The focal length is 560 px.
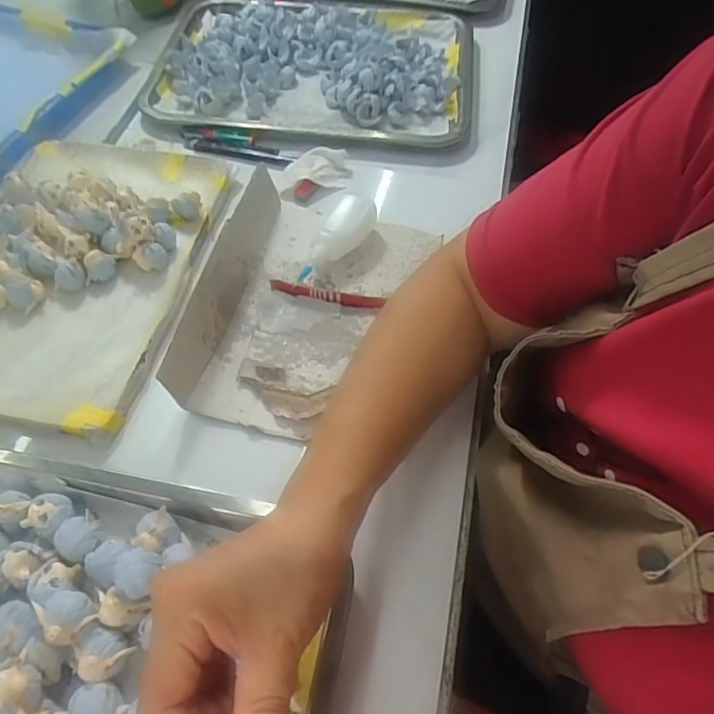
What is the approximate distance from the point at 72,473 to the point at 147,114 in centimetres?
40.8

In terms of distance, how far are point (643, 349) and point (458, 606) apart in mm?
198

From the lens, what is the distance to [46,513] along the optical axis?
0.330 m

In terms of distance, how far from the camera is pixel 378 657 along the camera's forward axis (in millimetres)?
320

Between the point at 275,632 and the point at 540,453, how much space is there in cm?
14.4

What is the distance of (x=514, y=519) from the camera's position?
1.058ft

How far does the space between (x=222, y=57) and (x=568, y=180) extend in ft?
1.641

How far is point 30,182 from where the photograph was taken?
51.5 cm

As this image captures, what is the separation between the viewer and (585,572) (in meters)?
0.262

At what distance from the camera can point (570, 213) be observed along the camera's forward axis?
0.967 ft

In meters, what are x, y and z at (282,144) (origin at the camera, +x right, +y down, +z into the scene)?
(-0.077, -0.215, 0.580)

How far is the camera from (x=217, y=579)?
21.2 centimetres

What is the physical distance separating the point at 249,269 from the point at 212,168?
0.139 m

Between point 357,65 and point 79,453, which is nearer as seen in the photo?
point 79,453

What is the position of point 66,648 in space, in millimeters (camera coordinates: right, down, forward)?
(-160, 160, 286)

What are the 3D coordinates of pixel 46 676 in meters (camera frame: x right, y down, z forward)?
(-0.167, 0.172, 0.279)

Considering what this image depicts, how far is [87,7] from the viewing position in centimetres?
76.3

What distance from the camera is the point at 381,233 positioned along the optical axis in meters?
0.517

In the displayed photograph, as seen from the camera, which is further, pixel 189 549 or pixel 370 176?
pixel 370 176

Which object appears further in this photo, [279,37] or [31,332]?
[279,37]

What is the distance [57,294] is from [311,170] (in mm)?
261

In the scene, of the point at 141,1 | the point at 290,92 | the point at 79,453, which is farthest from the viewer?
the point at 141,1

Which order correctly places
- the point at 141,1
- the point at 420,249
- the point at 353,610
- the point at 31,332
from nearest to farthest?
1. the point at 353,610
2. the point at 31,332
3. the point at 420,249
4. the point at 141,1
